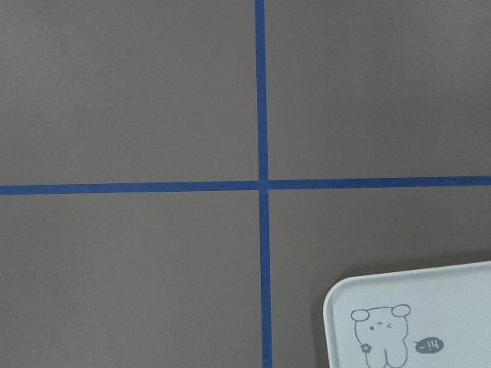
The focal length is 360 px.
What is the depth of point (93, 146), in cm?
37.7
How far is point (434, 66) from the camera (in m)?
0.373
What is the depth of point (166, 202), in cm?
37.2
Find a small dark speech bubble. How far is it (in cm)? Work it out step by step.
Position in the image: (428, 346)
Endpoints: (415, 345), (443, 345)
Size in the image = 443 − 415 = 28 px
True size ≈ 2.9 cm
Distance from the camera = focal length × true size / size in the image = 360 × 2.9 / 28 = 37.3 cm
